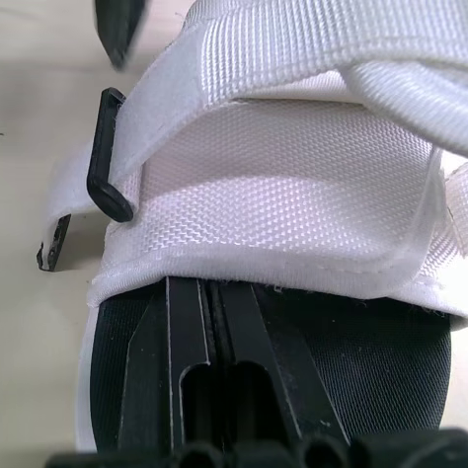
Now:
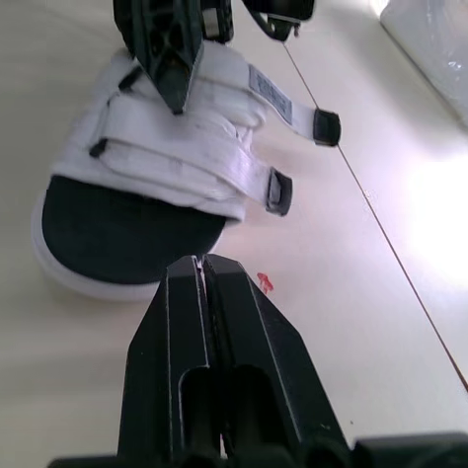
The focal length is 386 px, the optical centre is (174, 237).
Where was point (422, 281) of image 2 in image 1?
out of view
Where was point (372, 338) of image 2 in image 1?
out of view
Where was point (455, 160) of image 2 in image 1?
out of view
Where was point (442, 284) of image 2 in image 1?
out of view
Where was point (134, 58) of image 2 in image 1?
moved
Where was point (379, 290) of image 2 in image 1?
out of view
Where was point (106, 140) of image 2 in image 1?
moved
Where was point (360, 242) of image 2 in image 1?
out of view
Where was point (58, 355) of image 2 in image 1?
out of view
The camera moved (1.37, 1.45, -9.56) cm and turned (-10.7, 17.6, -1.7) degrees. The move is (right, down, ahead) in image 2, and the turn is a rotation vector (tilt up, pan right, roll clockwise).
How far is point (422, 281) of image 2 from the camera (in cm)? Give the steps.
Match in image 1: out of view, so can't triangulate
Depth by eye ≈ 29.1 cm
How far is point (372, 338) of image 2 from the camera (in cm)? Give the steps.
Match in image 1: out of view, so can't triangulate
Depth by eye ≈ 24.2 cm
